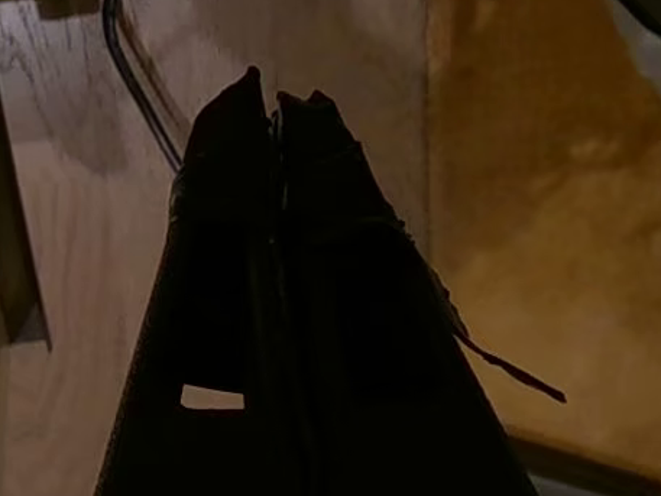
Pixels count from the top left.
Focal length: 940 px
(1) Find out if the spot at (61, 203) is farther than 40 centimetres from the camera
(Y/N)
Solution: Y
